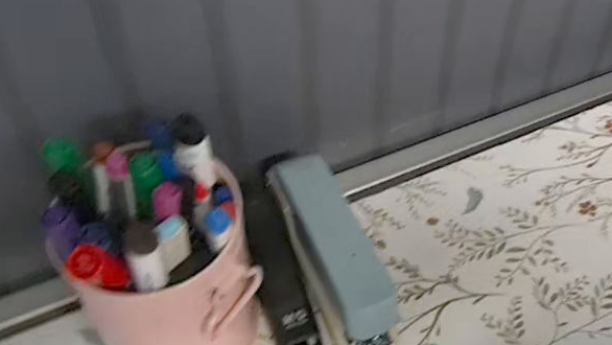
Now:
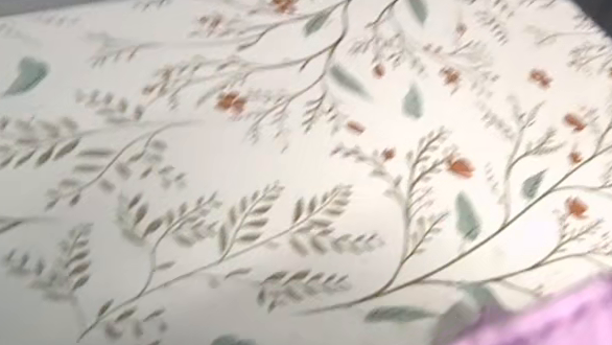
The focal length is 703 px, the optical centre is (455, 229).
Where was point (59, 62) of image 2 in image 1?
[487, 188]
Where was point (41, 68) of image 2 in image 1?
[478, 193]
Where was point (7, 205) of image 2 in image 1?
[477, 285]
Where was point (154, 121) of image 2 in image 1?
[544, 226]
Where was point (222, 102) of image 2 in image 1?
[582, 209]
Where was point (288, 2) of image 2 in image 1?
out of view
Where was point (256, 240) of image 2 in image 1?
out of view
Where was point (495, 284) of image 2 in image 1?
out of view
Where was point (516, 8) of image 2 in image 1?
out of view
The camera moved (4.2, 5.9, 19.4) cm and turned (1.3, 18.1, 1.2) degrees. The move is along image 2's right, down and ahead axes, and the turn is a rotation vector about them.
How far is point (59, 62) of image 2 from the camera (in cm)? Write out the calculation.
Match in image 1: (487, 188)
Lens distortion: small, but non-square pixels can throw off triangulation
Estimated depth ~ 33.9 cm
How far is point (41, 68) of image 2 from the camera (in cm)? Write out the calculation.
Match in image 1: (478, 193)
Lens distortion: small, but non-square pixels can throw off triangulation
Estimated depth ~ 33.3 cm
